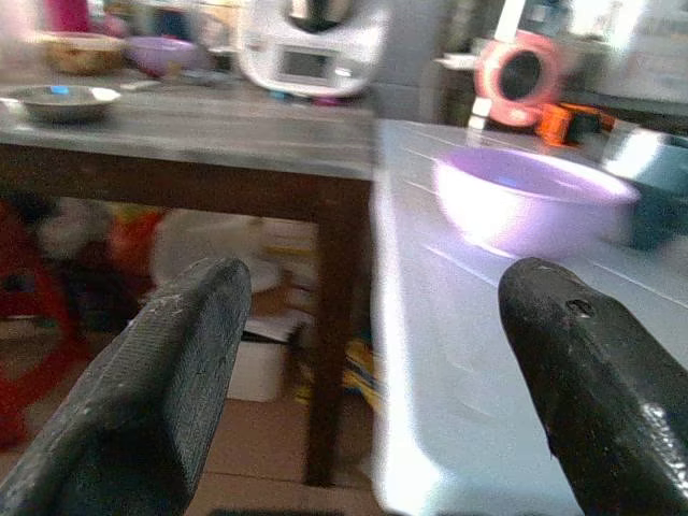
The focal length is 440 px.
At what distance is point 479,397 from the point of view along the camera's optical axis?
0.20 meters

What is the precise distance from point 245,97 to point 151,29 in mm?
425

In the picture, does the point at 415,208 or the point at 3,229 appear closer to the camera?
the point at 415,208

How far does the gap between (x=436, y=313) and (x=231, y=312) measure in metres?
0.19

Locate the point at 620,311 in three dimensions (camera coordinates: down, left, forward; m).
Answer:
(0.009, -0.045, 0.073)

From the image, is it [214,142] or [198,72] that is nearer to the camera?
[214,142]

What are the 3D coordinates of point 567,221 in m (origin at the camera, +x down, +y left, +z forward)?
(-0.023, -0.147, 0.296)

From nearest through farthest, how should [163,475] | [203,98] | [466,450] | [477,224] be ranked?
1. [163,475]
2. [466,450]
3. [477,224]
4. [203,98]

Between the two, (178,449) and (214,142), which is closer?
(178,449)

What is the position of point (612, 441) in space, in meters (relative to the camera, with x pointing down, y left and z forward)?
(0.026, -0.037, 0.062)

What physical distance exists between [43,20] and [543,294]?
117.5 centimetres

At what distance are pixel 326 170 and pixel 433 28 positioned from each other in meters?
0.69

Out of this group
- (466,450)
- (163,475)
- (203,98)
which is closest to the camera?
(163,475)

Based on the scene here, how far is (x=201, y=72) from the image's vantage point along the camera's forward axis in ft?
3.14

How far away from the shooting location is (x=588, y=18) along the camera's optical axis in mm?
817

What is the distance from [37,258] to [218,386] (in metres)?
1.04

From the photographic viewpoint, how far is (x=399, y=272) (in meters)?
0.31

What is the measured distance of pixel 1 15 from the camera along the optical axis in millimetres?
753

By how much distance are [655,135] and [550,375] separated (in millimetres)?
357

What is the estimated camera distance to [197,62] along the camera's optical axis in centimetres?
99.1

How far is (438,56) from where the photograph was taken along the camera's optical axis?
1061 mm

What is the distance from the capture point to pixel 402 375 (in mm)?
223

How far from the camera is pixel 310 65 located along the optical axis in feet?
2.76
